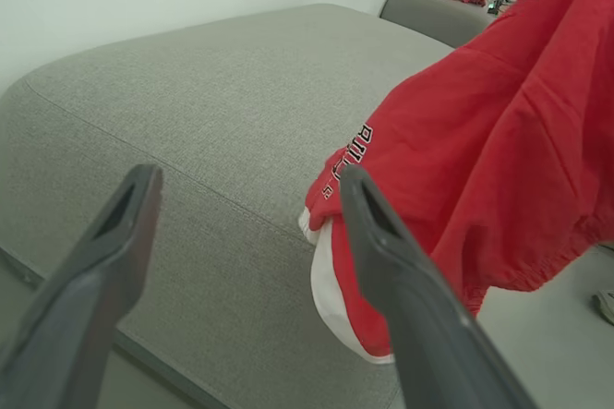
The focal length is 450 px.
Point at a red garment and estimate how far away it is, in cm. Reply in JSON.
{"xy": [521, 148], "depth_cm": 21.3}
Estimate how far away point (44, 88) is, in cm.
49.7
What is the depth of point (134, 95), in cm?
49.8
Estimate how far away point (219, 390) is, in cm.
47.9
